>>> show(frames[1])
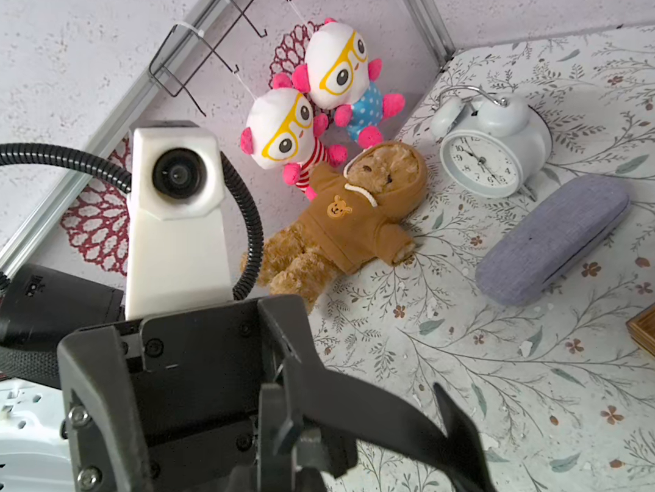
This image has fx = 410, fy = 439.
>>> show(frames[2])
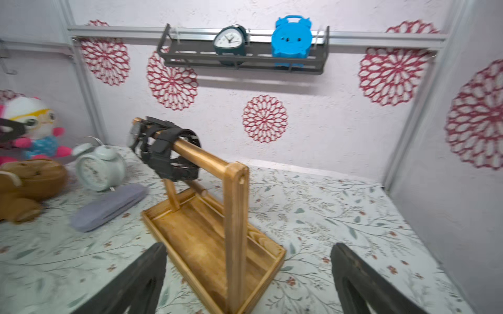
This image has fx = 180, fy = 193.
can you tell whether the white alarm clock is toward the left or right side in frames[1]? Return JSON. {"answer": "right"}
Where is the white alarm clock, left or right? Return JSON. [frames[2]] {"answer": "left"}
